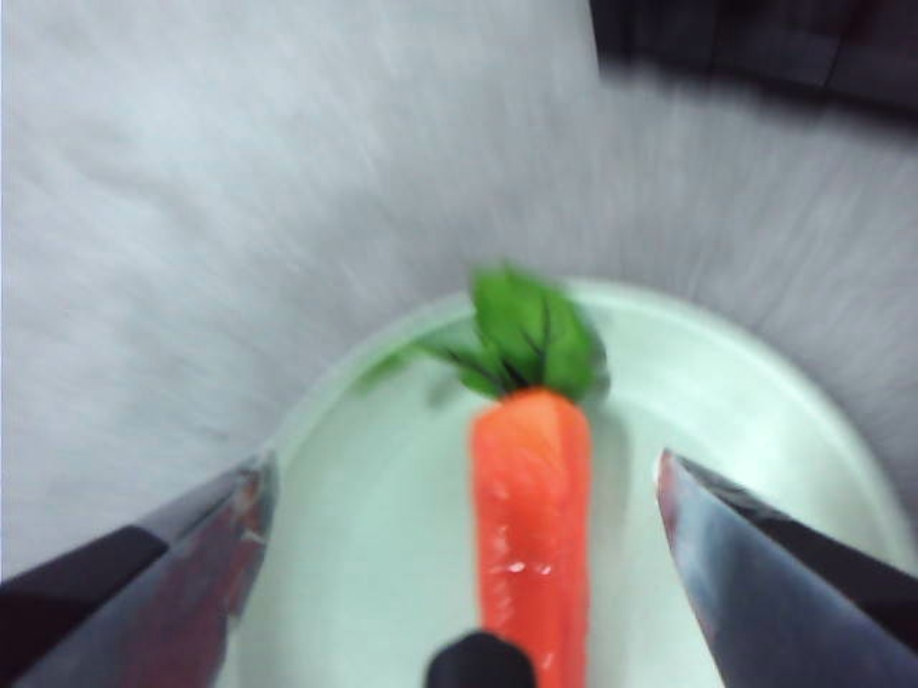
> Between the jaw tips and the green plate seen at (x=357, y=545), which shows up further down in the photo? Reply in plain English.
The green plate seen at (x=357, y=545) is further down in the photo.
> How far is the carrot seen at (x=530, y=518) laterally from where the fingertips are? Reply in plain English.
The left/right displacement of the carrot seen at (x=530, y=518) relative to the tool tip is 1.7cm to the right.
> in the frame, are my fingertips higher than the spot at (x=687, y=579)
Yes.
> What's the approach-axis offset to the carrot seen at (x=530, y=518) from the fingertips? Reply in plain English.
Along the tool axis, the carrot seen at (x=530, y=518) sits beyond the tool tip by 3.7cm.
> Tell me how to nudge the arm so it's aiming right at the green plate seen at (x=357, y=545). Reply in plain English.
To point right at the green plate seen at (x=357, y=545), I need to shift 3.9cm to the left and 7.7cm down.
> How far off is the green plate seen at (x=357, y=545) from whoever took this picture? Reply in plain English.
In this image, the depth of the green plate seen at (x=357, y=545) is roughly 22.9cm.
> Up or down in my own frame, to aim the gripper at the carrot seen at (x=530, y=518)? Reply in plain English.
To aim directly at the carrot seen at (x=530, y=518), the end effector must shift, in its own frame, down.
